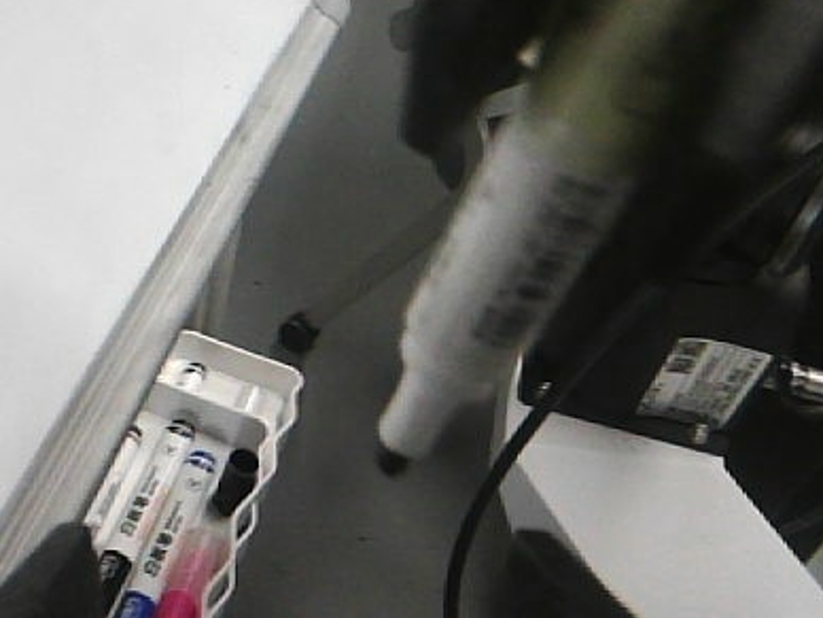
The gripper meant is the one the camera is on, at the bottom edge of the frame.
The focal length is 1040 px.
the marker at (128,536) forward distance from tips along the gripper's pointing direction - 11.4 inches.
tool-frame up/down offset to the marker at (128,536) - 7.0 inches down.
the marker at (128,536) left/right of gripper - Left.
